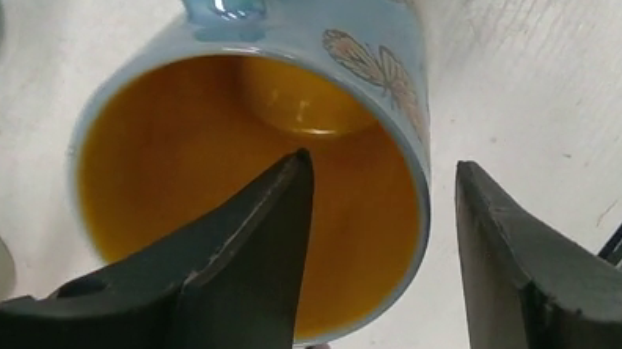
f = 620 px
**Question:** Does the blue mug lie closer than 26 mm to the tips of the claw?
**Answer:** No

